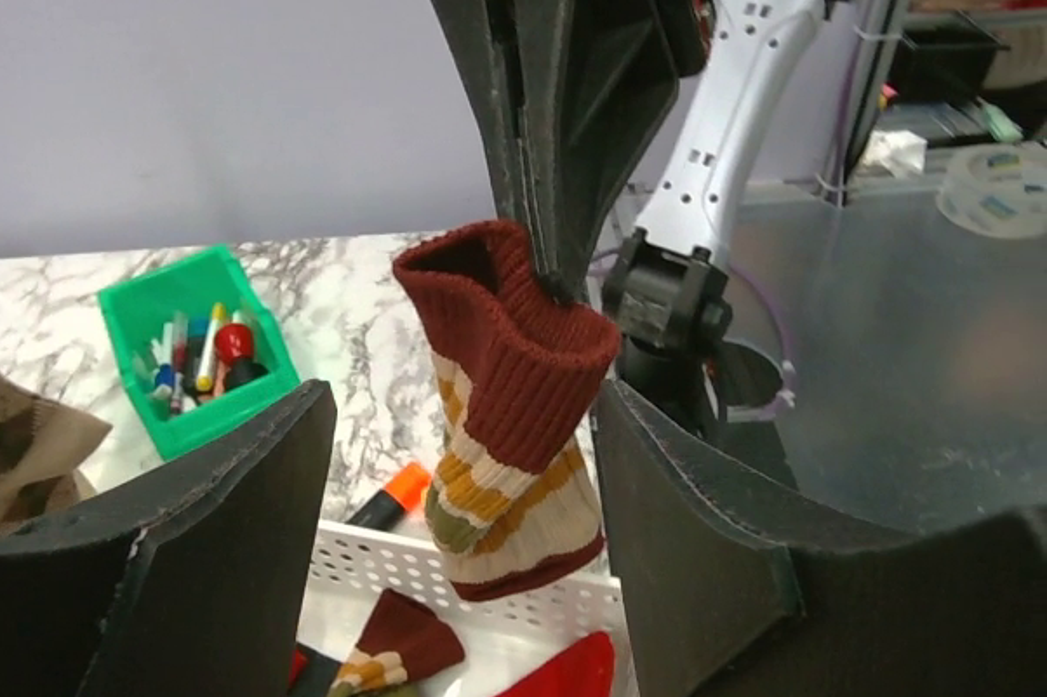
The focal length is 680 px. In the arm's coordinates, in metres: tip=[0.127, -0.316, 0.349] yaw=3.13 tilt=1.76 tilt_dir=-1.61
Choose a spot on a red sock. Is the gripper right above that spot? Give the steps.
Red sock: at (569, 685)
Spot straight below the gripper: below the picture
Error right in the picture ≈ 0.019 m
Error up in the picture ≈ 0.062 m
Picture right, in the arm's axes = (cos(yaw), sin(yaw)) = (cos(3.13), sin(3.13)) = (-1.000, 0.012)
Picture up, in the arm's axes = (-sin(yaw), cos(yaw)) = (-0.012, -1.000)
Move = error right × picture right + error up × picture up = 0.019 × (-1.000, 0.012) + 0.062 × (-0.012, -1.000) = (-0.020, -0.062) m
Target = tip + move = (0.127, -0.316) + (-0.020, -0.062) = (0.107, -0.378) m
Distance to move = √((-0.020)² + (-0.062)²) = 0.065 m
Lined up (within 0.02 m)? 0.065 ≥ 0.02, so no
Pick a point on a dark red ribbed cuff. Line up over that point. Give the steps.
Dark red ribbed cuff: at (534, 355)
Spot straight below the gripper: below the picture
Error right in the picture ≈ 0.016 m
Error up in the picture ≈ 0.011 m
Picture right, in the arm's axes = (cos(yaw), sin(yaw)) = (cos(3.13), sin(3.13)) = (-1.000, 0.012)
Picture up, in the arm's axes = (-sin(yaw), cos(yaw)) = (-0.012, -1.000)
Move = error right × picture right + error up × picture up = 0.016 × (-1.000, 0.012) + 0.011 × (-0.012, -1.000) = (-0.016, -0.011) m
Target = tip + move = (0.127, -0.316) + (-0.016, -0.011) = (0.111, -0.327) m
Distance to move = √((-0.016)² + (-0.011)²) = 0.019 m
Already lined up (within 0.02 m)? 0.019 < 0.02, so yes
